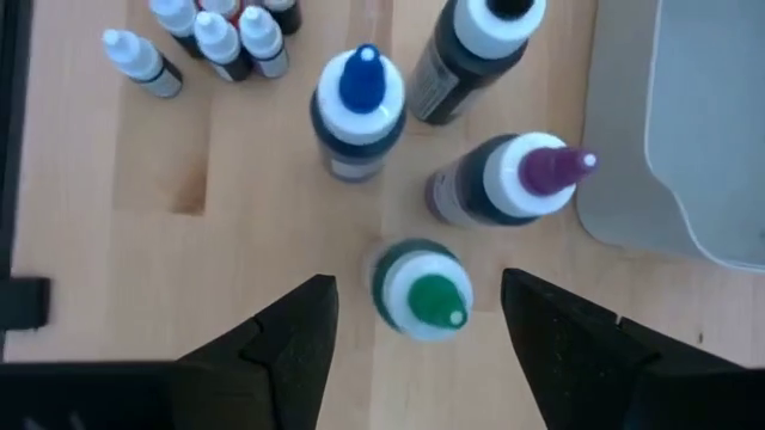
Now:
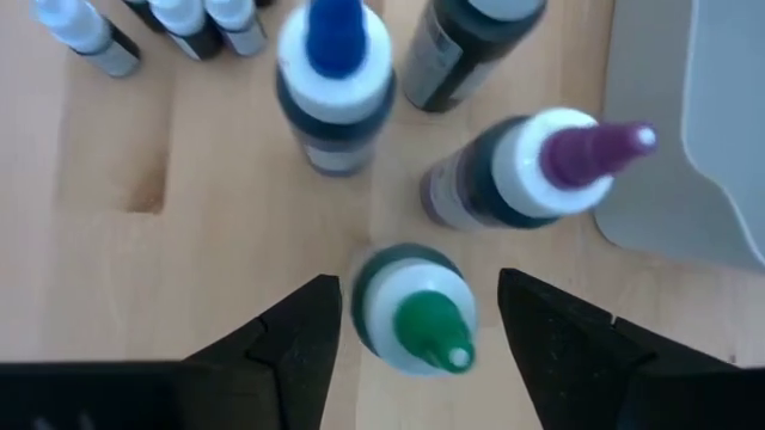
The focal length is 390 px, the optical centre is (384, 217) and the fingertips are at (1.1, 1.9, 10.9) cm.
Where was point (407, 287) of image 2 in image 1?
[417, 272]
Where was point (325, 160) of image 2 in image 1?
[345, 170]
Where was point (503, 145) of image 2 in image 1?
[492, 159]
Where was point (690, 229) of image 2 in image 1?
[651, 225]
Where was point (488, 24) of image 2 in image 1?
[479, 62]
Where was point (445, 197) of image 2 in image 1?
[446, 199]
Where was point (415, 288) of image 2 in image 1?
[424, 272]
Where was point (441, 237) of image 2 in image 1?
[443, 232]
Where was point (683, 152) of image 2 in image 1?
[644, 158]
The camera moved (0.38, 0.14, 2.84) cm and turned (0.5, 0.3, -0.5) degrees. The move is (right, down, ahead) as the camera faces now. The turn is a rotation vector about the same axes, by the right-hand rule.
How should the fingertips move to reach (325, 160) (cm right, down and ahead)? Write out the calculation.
Same point in image 1: (345, 170)
Lens distortion: small
With the camera's turn undone = (345, 170) rotated by (-0.5, -0.3, 0.5) degrees = (343, 173)
Disparity in x = 343 − 325 = 18 px
Pixels from centre = 343 − 384 = -41 px
Depth = (focal length × move right − pixels from centre × move ahead) / disparity = (390 × 0.38 − (-41) × 2.84) / 18 = (148.2 − (-116.44)) / 18 = 264.64 / 18 = 14.7 cm
Right of the camera = (x − centre x) × depth / focal length = (325 − 384) × 14.7 / 390 = -2.2 cm
Down from the camera = (y − centre y) × depth / focal length = (160 − 217) × 14.7 / 390 = -2.1 cm
Offset = (right, down, depth) − fingertips = (-2.2, -2.1, 14.7) − (1.1, 1.9, 10.9) = (-3.3, -4.0, 3.8) cm
Between the fingers? no
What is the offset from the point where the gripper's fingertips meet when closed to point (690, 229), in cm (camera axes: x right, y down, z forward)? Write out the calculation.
Same point in image 1: (651, 225)
Lens distortion: small
With the camera's turn undone = (651, 225) rotated by (-0.5, -0.3, 0.5) degrees = (648, 231)
Disparity in x = 648 − 690 = -42 px
Pixels from centre = 648 − 384 = 264 px
Depth = (focal length × move right − pixels from centre × move ahead) / disparity = (390 × 0.38 − 264 × 2.84) / (-42) = (148.2 − 749.76) / (-42) = -601.56 / (-42) = 14.3 cm
Right of the camera ≈ 11.4 cm
Down from the camera ≈ 0.4 cm
Offset = (right, down, depth) − fingertips = (11.4, 0.4, 14.3) − (1.1, 1.9, 10.9) = (10.3, -1.5, 3.4) cm
Between the fingers? no
